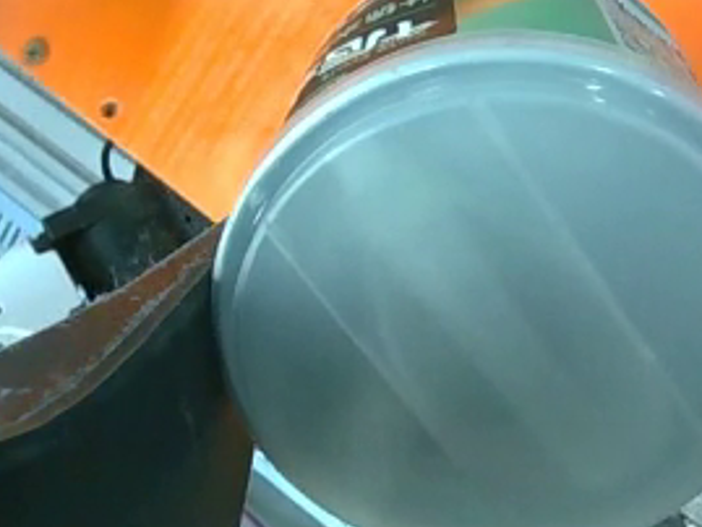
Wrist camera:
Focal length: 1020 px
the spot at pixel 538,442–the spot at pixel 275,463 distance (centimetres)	3
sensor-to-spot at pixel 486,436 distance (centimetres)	12
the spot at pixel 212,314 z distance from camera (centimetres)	12
